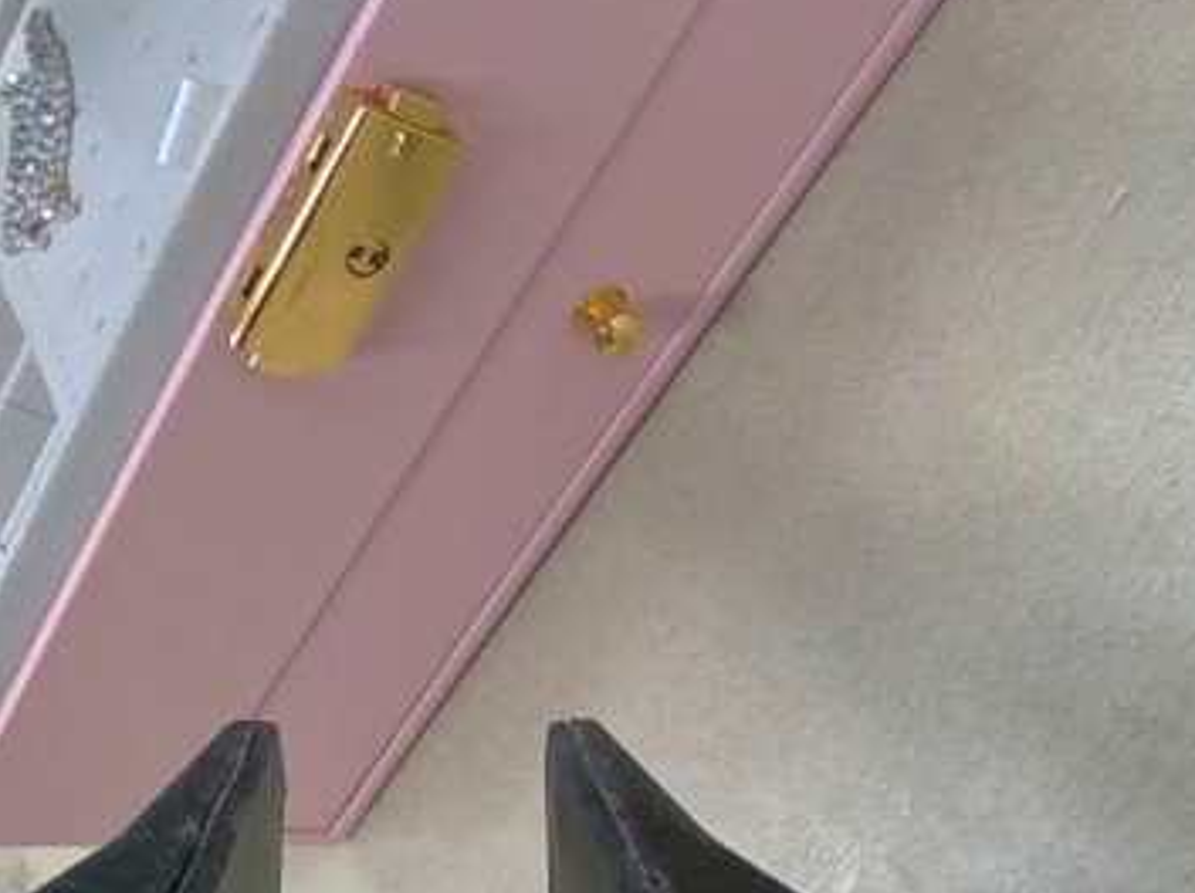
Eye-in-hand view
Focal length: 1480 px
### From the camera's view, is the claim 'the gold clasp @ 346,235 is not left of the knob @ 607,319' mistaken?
yes

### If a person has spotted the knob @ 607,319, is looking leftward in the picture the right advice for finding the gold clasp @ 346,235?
yes

